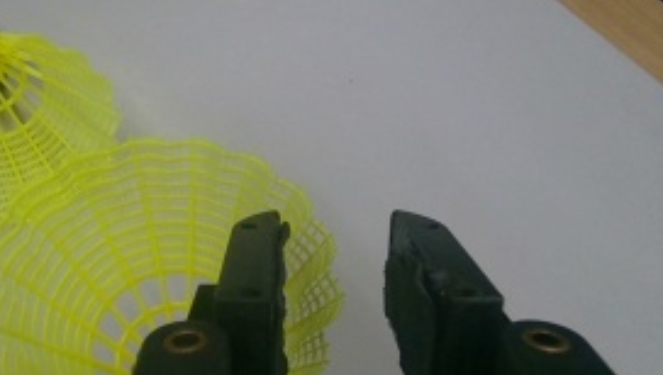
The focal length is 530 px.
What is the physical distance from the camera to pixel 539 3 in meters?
0.289

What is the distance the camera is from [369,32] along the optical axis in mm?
251

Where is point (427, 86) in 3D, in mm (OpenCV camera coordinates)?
(42, -44, 241)

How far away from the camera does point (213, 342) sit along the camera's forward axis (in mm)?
67

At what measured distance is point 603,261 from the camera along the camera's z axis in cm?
21.1

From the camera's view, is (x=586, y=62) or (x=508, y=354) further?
(x=586, y=62)

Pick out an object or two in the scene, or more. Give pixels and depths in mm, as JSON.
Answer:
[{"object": "wooden strip", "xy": [654, 40], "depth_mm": 321}]

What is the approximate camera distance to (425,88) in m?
0.240

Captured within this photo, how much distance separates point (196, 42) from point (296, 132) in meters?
0.061

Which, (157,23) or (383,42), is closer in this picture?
(157,23)

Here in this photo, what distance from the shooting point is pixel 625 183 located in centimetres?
23.6

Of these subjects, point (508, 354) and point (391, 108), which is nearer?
point (508, 354)

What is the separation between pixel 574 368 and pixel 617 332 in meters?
0.154

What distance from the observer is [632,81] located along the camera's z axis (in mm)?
271

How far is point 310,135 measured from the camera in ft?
0.702

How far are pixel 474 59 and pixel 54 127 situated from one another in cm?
18.4

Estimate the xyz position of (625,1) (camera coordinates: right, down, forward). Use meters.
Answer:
(0.174, -0.111, 0.336)

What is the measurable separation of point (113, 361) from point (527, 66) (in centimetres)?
22.1
